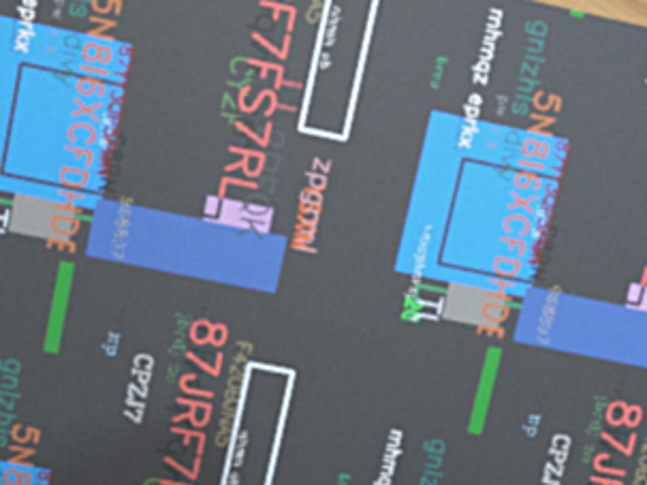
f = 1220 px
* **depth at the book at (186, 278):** 205 mm.
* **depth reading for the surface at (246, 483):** 213 mm.
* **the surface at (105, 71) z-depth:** 198 mm.
